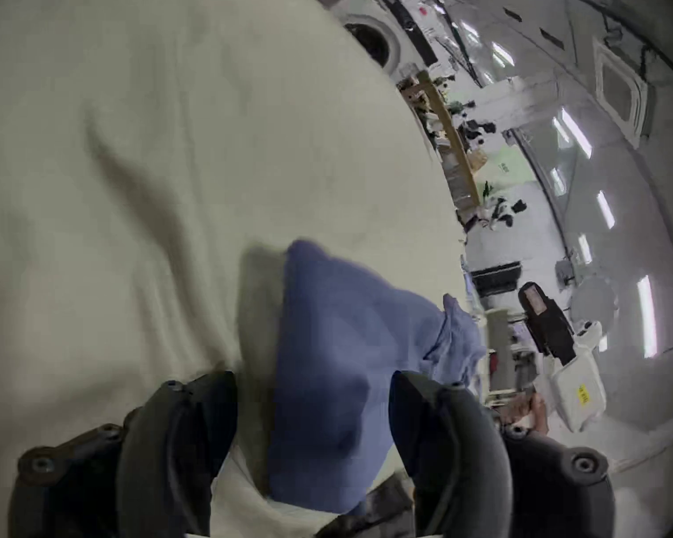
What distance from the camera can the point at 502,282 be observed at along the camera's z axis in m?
4.975

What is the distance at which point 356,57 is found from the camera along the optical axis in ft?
1.537

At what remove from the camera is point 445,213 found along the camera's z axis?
0.732 m

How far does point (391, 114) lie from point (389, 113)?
0.90 inches

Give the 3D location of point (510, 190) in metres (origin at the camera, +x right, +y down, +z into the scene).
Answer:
(3.563, -1.537, 4.202)

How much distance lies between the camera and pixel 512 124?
194.19 inches

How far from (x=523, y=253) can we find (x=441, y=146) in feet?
8.876

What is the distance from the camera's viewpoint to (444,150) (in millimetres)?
4081

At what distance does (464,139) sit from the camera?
2.026 meters

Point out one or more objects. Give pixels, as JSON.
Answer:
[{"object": "shirt", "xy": [336, 381]}]

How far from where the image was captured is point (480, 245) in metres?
4.535

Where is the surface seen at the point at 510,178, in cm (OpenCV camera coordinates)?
(351.5, -175.1, 409.7)

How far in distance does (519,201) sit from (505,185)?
0.939m

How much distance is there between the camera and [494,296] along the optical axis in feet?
17.470
